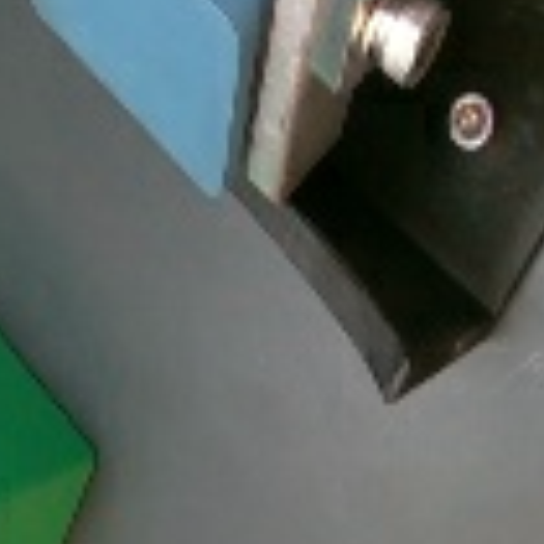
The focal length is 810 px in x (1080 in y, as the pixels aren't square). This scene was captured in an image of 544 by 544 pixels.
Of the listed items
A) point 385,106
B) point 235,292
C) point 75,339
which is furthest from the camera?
point 75,339

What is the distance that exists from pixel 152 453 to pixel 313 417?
0.168ft

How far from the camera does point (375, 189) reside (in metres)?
0.203

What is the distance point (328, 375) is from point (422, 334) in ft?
0.235

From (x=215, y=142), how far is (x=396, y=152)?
81 mm

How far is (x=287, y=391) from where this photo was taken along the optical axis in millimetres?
223

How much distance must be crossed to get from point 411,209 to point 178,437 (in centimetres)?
8.4

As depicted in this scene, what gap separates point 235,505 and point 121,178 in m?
0.078

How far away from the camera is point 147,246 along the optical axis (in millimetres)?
239

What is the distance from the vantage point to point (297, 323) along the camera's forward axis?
0.724 feet

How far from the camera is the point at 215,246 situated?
230 mm

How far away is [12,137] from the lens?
25.9 cm

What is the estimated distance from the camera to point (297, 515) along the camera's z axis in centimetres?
22.3

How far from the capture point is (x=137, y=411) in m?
0.242

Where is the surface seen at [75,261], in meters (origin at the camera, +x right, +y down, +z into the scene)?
(-0.062, -0.002, 0.250)

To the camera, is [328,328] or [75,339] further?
[75,339]

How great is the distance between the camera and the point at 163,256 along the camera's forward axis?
0.779 feet

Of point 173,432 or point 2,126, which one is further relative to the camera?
point 2,126

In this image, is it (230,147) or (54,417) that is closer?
(230,147)

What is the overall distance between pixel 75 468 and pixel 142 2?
14.0cm

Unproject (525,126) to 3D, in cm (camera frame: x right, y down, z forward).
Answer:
(5.5, -2.4, 19.0)

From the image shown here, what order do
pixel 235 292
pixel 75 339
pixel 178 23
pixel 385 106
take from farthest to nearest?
pixel 75 339 → pixel 235 292 → pixel 385 106 → pixel 178 23

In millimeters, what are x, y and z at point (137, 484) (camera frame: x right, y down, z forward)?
(-40, 48, 243)
